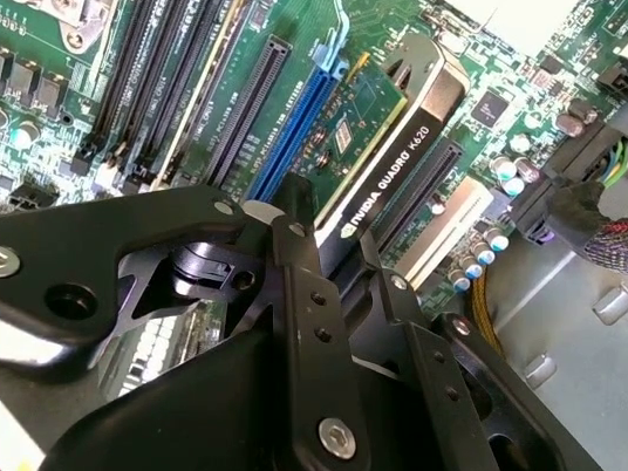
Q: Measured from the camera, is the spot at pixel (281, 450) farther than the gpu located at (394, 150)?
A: no
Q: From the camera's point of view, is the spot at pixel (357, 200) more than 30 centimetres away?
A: no
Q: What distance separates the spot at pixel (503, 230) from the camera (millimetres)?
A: Roughly 219 millimetres.
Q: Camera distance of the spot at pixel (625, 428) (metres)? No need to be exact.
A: 0.15 metres, roughly.
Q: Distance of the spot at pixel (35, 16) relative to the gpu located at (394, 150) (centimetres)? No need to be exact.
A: I'd say 14 centimetres.
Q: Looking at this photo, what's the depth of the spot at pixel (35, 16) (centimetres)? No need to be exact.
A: That's 16 centimetres.
